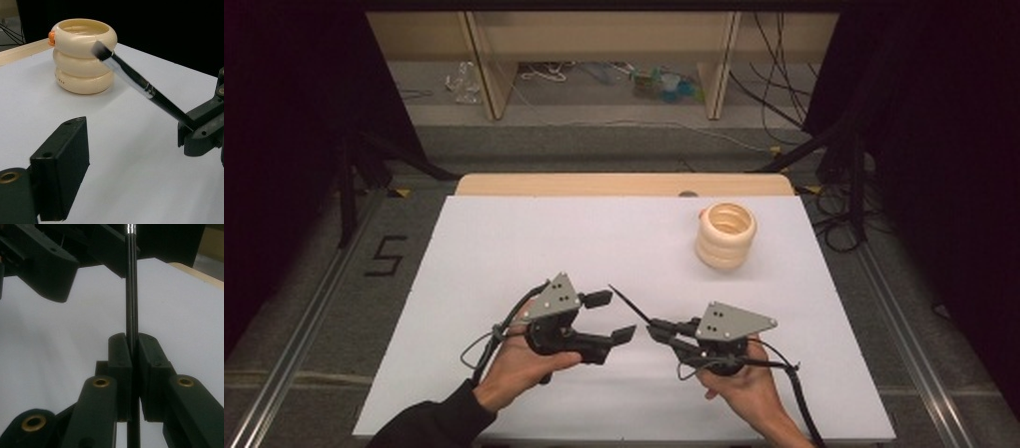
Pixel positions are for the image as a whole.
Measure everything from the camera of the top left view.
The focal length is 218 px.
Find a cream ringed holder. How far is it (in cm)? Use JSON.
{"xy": [83, 56], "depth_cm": 32.2}
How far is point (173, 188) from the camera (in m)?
0.252
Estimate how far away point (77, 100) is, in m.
0.356
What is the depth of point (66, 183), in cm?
7.5
